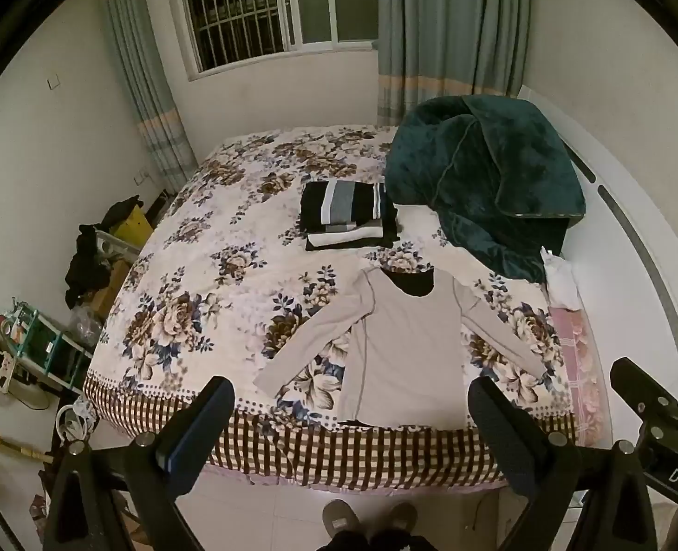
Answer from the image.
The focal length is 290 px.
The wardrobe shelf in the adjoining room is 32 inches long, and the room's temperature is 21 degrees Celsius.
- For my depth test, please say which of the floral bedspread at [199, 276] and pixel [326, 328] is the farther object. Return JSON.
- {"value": "floral bedspread at [199, 276]"}
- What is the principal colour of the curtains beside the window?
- Greyish blue-green
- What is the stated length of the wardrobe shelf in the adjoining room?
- The wardrobe shelf is stated to be 32 inches long.
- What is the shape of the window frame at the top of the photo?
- The window frame is rectangular.
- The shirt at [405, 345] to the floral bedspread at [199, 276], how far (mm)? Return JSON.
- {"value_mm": 733}
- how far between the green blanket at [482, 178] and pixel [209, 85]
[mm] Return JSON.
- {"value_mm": 1880}
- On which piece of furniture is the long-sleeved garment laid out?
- The long-sleeved garment is laid out on the bed.
